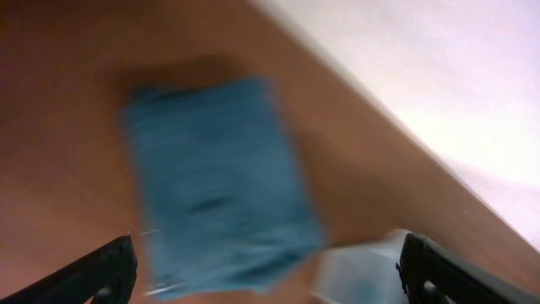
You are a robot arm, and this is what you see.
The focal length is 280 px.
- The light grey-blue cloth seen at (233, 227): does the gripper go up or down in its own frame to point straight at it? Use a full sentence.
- For pointing at the light grey-blue cloth seen at (233, 227), the required vertical shift in the gripper's own frame is down.
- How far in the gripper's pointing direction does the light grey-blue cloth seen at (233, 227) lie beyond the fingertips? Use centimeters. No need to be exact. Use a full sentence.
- For the fingertips to be even with the light grey-blue cloth seen at (233, 227), the arm must advance 15 centimeters.
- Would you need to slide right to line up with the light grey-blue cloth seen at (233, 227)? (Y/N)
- N
